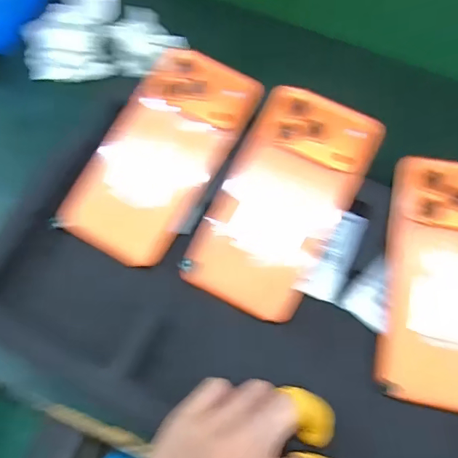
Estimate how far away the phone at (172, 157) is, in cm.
33.0
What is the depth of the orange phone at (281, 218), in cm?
31.6
